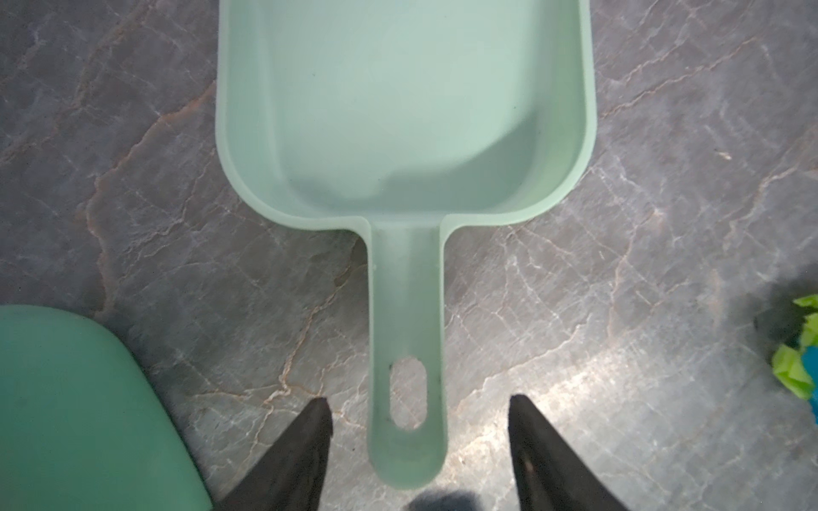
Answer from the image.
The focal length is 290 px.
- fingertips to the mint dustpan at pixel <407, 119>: 11 cm.
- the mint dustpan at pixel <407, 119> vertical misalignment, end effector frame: Up 8 cm.
